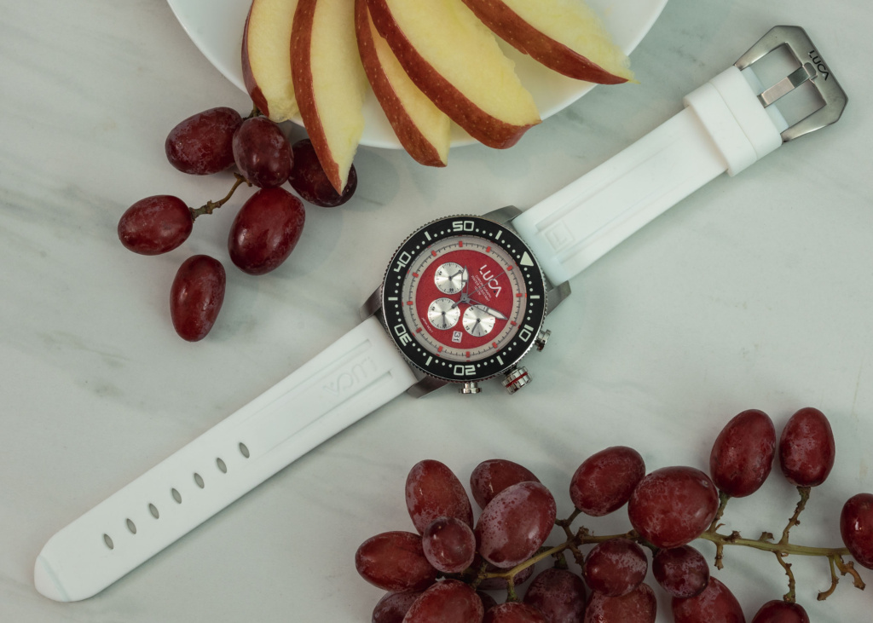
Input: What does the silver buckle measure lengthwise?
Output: 3.0 centimeters
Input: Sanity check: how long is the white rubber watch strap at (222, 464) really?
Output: 11.9 centimeters
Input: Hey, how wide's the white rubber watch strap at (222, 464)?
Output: 2.0 centimeters
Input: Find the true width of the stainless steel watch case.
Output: 4.7 centimeters
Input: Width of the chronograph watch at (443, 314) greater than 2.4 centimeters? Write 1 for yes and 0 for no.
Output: 1
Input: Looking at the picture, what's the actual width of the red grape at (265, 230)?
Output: 1.8 centimeters
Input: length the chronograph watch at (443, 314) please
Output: 26.1 centimeters
